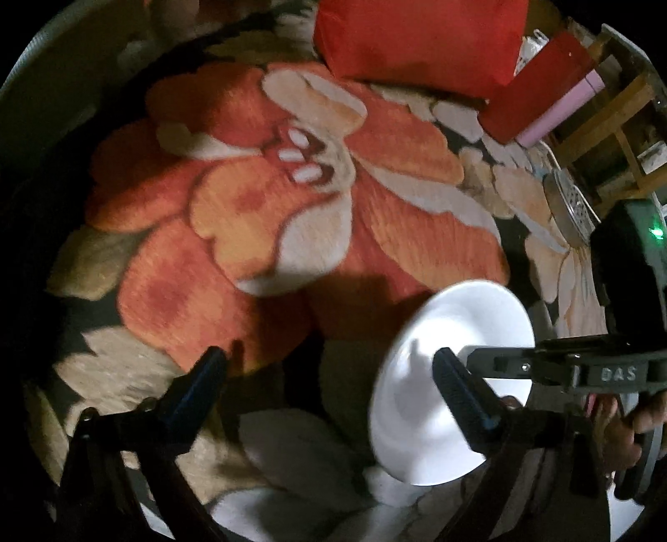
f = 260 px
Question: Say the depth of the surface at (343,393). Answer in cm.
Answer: 14.1

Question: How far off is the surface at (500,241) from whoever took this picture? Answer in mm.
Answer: 214

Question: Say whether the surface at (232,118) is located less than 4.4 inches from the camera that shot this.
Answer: No.

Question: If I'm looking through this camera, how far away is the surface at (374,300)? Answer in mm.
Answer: 162

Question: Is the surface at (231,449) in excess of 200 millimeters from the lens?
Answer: No.

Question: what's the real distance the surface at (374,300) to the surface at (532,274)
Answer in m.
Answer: 0.204

